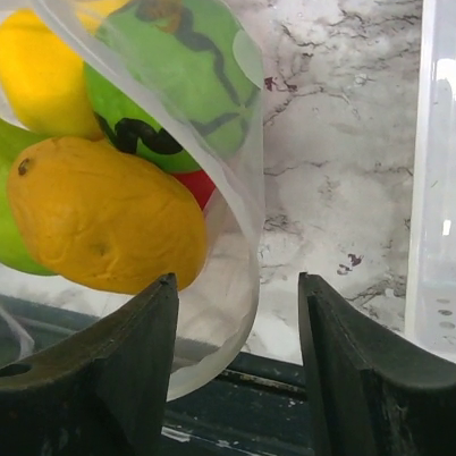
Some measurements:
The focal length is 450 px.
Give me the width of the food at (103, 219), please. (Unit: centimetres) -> 5.3cm, roughly.
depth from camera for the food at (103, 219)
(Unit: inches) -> I'd say 6.2in.
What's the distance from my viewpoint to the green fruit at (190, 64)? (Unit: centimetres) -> 16.9cm or so.
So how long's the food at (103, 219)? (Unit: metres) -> It comes to about 0.081m.
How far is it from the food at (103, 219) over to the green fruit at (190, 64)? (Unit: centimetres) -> Roughly 6.7cm.
